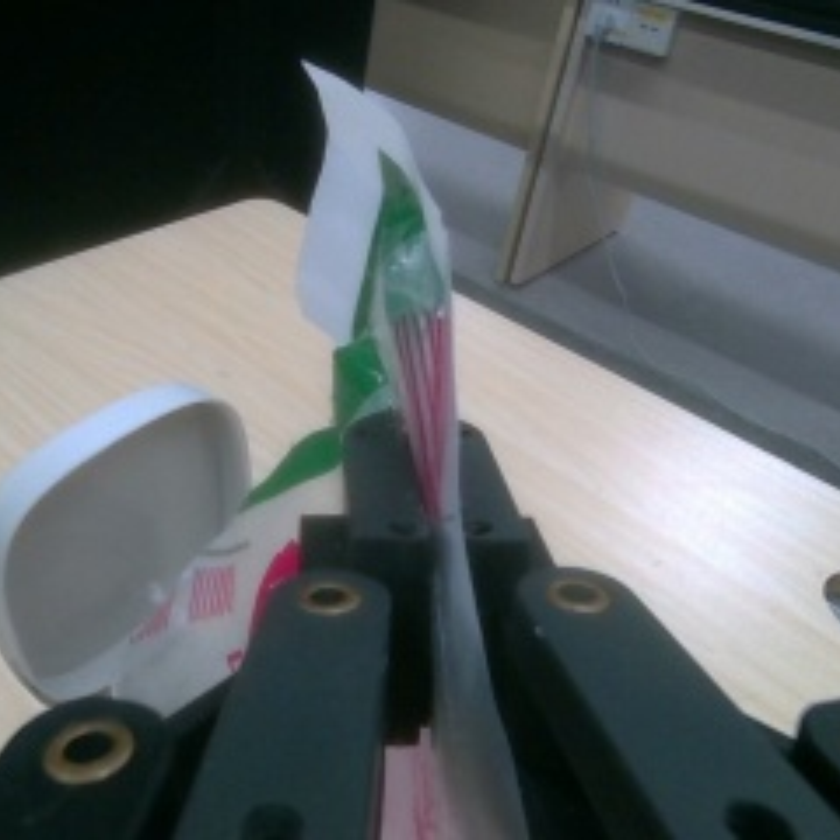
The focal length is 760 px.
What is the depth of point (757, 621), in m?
0.369
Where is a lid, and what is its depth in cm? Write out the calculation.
Pixel: (110, 505)
Edge pixels: (3, 652), (195, 390)
Apparent size = sqrt((195 - 3)**2 + (652 - 390)**2) = 325 px
Actual size ~ 7.2 cm
Distance = focal length * actual size / apparent size = 760 * 7.2 / 325 = 16.8 cm
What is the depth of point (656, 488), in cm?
43.7
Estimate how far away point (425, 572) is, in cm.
8.0
